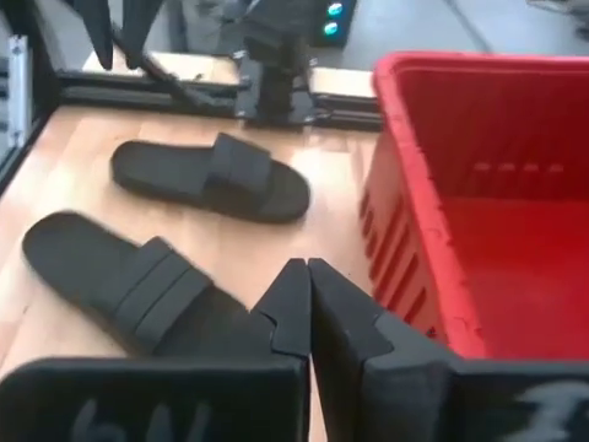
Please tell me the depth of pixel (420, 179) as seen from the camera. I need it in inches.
12.1 in

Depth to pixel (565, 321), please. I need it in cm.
47.2 cm

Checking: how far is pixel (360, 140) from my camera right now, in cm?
66.0 cm

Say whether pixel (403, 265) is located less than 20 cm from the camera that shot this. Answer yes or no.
No

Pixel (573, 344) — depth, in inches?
17.9 in

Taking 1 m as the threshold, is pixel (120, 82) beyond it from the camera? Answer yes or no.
No

